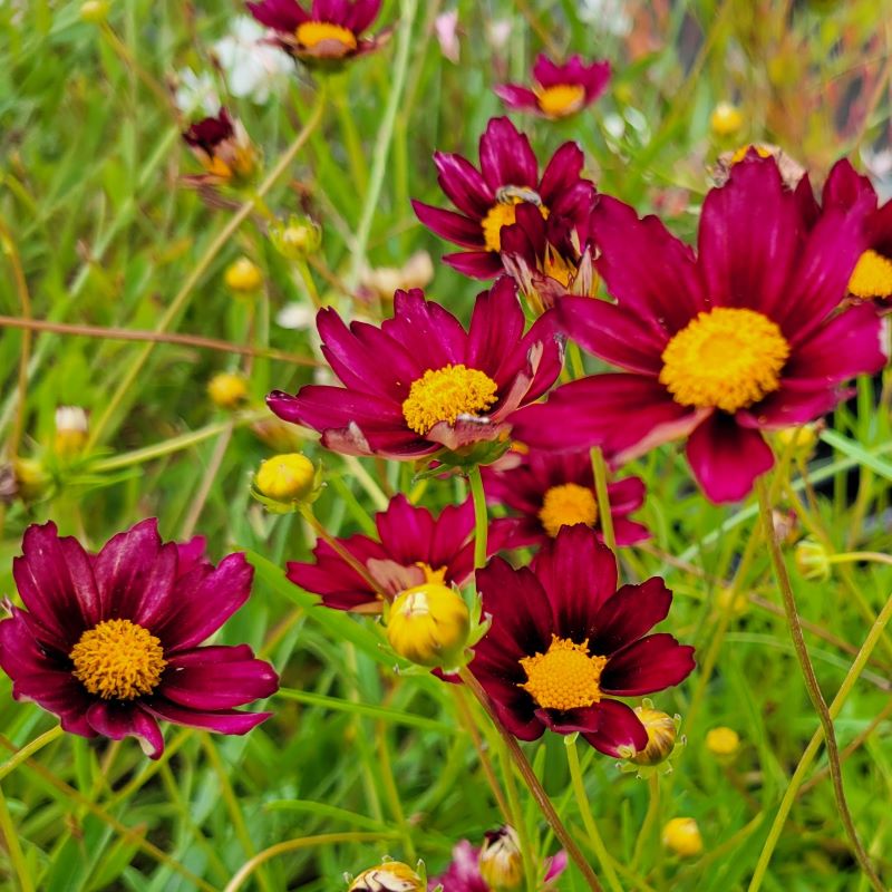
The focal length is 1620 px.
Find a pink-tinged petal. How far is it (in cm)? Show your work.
Location: (749, 238)
Edges: (745, 306), (756, 158)
Apparent span = √((756 - 745)² + (306 - 158)²) = 148 px
Actual span ≈ 1.5 cm
Depth = focal length × actual span / apparent span = 1620 × 1.5 / 148 = 16.4 cm
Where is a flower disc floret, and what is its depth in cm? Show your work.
Location: (725, 359)
Edges: (660, 379), (786, 341)
Apparent span = √((786 - 660)² + (379 - 341)²) = 132 px
Actual span ≈ 1.3 cm
Depth = focal length × actual span / apparent span = 1620 × 1.3 / 132 = 16.0 cm
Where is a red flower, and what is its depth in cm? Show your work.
Location: (715, 332)
Edges: (537, 446), (862, 219)
Apparent span = √((862 - 537)² + (446 - 219)²) = 396 px
Actual span ≈ 3.9 cm
Depth = focal length × actual span / apparent span = 1620 × 3.9 / 396 = 16.0 cm
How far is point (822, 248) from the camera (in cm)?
15.7
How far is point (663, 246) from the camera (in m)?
0.162
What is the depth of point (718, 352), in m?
0.157
